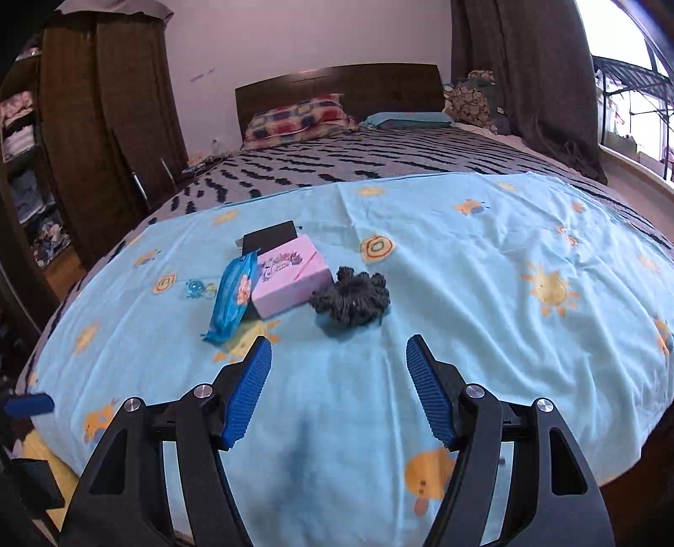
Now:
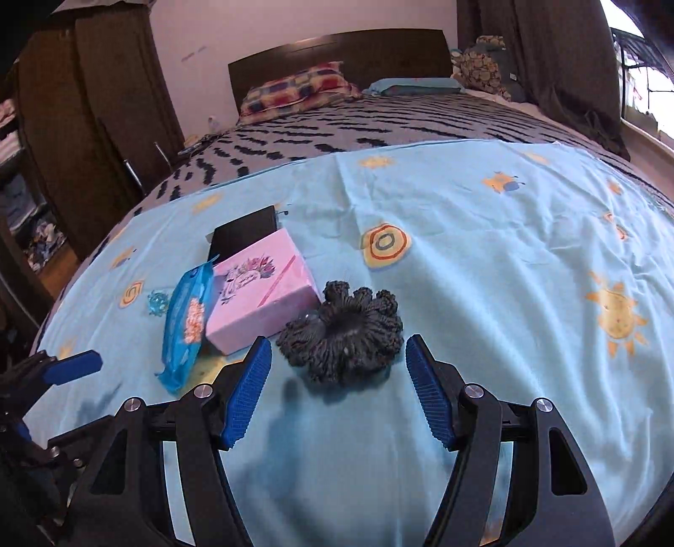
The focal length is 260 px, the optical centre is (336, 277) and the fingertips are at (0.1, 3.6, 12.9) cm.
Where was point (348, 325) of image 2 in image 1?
[354, 291]
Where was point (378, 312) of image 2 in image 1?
[373, 284]
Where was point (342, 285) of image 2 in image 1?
[350, 269]
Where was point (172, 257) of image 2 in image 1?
[201, 256]
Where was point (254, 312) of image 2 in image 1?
[290, 284]
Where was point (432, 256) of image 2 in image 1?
[410, 255]
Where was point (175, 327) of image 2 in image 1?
[228, 293]
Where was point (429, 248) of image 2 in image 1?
[409, 250]
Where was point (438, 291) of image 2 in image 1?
[413, 275]
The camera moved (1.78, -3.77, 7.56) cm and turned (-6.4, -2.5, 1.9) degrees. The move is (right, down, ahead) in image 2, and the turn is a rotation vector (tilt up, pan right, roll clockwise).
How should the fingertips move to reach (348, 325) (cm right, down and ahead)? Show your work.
In image 1: (354, 291)
Lens distortion: small
With the camera's turn undone = (354, 291) rotated by (6.4, 2.5, -1.9) degrees = (365, 261)
Parallax in y = 261 - 325 = -64 px
Pixels from centre = 261 - 277 = -16 px
Depth = (focal length * move down - pixels from centre * move ahead) / parallax = (260 * (-3.77) - (-16) * 7.56) / (-64) = (-980.2 - (-120.96)) / (-64) = -859.24 / (-64) = 13.4 cm
Right of the camera = (x - centre x) * depth / focal length = (348 - 336) * 13.4 / 260 = 0.6 cm
Down from the camera = (y - centre y) * depth / focal length = (325 - 277) * 13.4 / 260 = 2.5 cm
Offset = (right, down, depth) - fingertips = (0.6, 2.5, 13.4) - (0.1, 3.6, 12.9) = (0.5, -1.1, 0.5) cm
If I closed now, would that point be between the fingertips? maybe
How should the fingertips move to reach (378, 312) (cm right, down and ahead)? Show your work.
In image 1: (373, 284)
Lens distortion: small
With the camera's turn undone = (373, 284) rotated by (6.4, 2.5, -1.9) degrees = (385, 253)
Parallax in y = 253 - 312 = -59 px
Pixels from centre = 253 - 277 = -24 px
Depth = (focal length * move down - pixels from centre * move ahead) / parallax = (260 * (-3.77) - (-24) * 7.56) / (-59) = (-980.2 - (-181.44)) / (-59) = -798.76 / (-59) = 13.5 cm
Right of the camera = (x - centre x) * depth / focal length = (378 - 336) * 13.5 / 260 = 2.2 cm
Down from the camera = (y - centre y) * depth / focal length = (312 - 277) * 13.5 / 260 = 1.8 cm
Offset = (right, down, depth) - fingertips = (2.2, 1.8, 13.5) - (0.1, 3.6, 12.9) = (2.1, -1.8, 0.6) cm
If I closed now, would that point be between the fingertips? maybe
